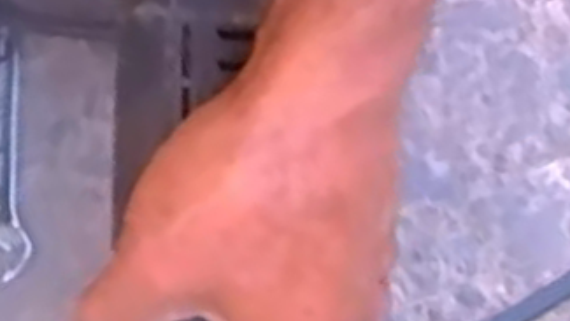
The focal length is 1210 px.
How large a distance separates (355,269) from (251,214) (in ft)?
0.13

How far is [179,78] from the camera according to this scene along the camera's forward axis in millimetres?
379

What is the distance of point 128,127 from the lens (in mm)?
396

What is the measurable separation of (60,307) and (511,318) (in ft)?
0.61

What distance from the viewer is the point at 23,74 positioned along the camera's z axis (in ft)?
1.69

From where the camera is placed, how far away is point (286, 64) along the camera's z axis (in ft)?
1.11

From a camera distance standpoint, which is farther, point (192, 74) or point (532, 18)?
point (532, 18)

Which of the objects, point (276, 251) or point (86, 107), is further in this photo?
point (86, 107)

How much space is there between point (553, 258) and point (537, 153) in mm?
45

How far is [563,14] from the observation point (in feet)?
1.80

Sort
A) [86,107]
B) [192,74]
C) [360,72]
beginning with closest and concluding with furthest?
[360,72] → [192,74] → [86,107]

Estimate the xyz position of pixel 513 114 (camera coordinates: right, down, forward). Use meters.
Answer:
(0.098, -0.020, 0.534)

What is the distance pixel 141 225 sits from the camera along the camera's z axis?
1.150 feet

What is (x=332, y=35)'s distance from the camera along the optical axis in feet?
1.09

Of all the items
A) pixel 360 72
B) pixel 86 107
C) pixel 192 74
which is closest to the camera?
pixel 360 72

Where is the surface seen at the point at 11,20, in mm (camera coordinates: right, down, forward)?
(-118, -60, 514)

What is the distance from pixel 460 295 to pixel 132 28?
7.88 inches

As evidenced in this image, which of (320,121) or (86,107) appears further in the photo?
(86,107)

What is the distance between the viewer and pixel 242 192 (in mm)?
340

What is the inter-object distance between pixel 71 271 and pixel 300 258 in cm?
18.2

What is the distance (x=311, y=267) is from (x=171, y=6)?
0.316 feet

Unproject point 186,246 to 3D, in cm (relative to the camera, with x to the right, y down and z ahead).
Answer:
(-2.8, 2.4, 34.7)

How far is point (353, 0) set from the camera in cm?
33.1
